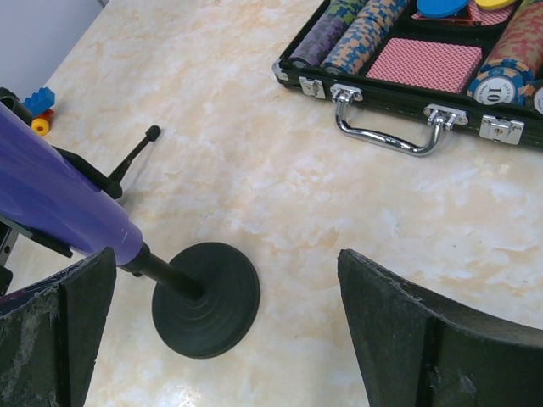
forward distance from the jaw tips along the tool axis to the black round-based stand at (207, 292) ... 7.7 centimetres
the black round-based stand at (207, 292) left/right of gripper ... left
